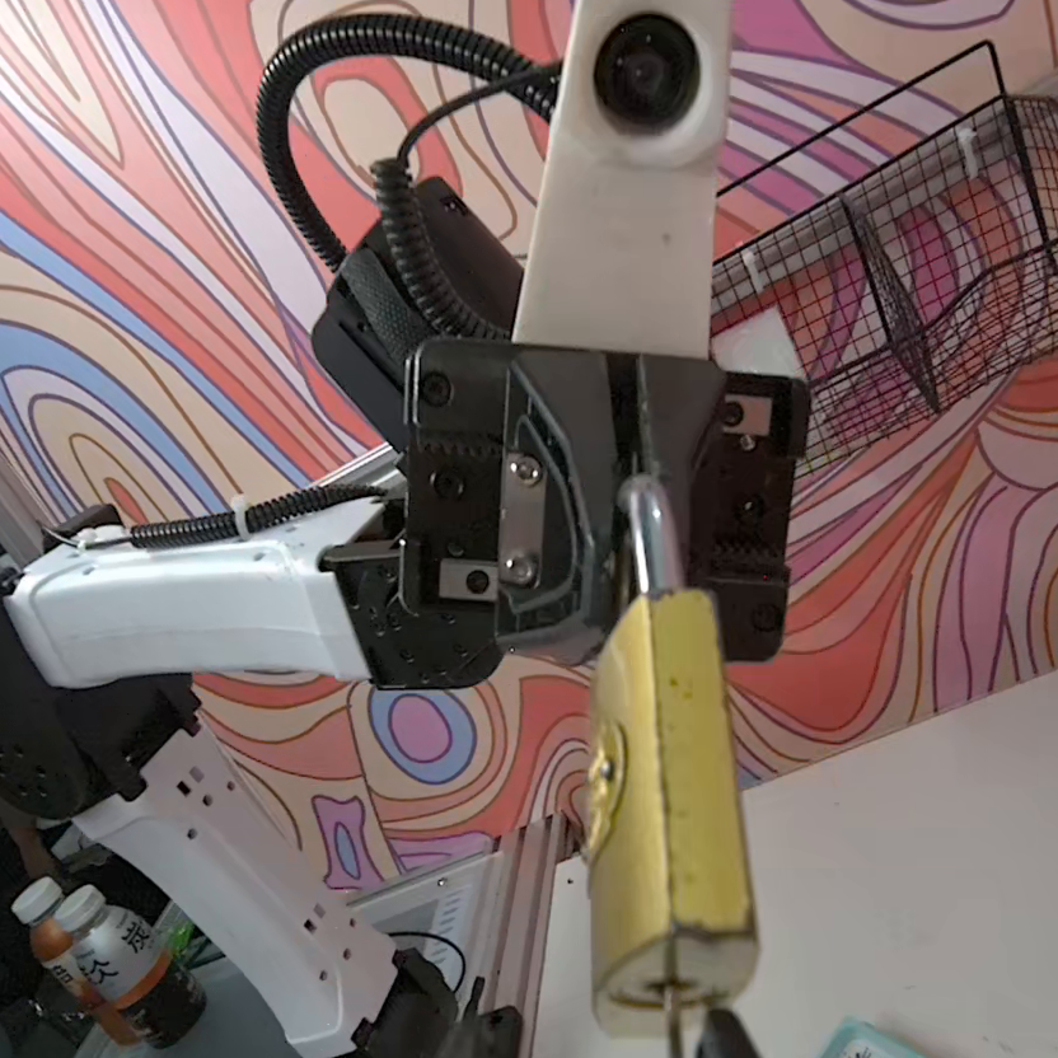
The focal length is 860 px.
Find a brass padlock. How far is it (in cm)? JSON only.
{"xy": [669, 846], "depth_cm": 8.8}
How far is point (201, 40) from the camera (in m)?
0.610
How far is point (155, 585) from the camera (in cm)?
35.7
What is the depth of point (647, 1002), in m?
0.094
